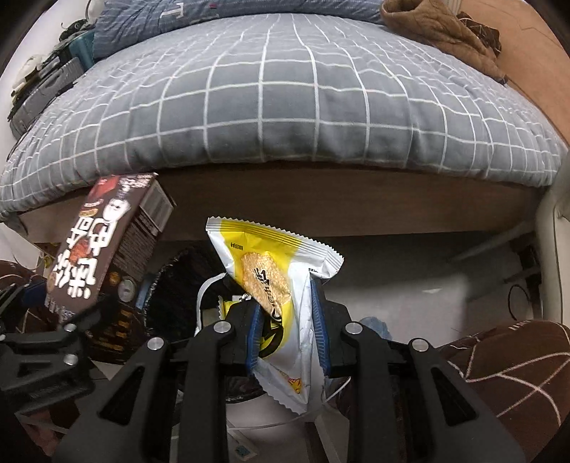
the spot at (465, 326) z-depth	50 centimeters
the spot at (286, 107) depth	17 centimeters
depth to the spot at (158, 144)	17 centimeters
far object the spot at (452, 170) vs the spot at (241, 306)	the spot at (452, 170)
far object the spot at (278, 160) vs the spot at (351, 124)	the spot at (278, 160)
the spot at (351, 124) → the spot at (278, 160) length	8 centimeters
